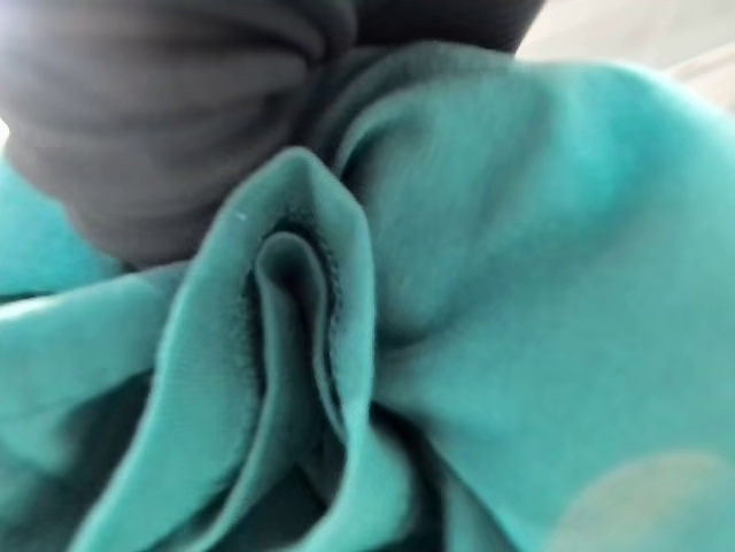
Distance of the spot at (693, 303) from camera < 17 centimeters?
yes

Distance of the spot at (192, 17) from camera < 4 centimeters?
no

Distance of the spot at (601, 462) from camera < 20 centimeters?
yes

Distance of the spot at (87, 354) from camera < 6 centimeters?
no

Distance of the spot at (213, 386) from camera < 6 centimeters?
no

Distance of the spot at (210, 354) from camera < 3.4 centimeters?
no

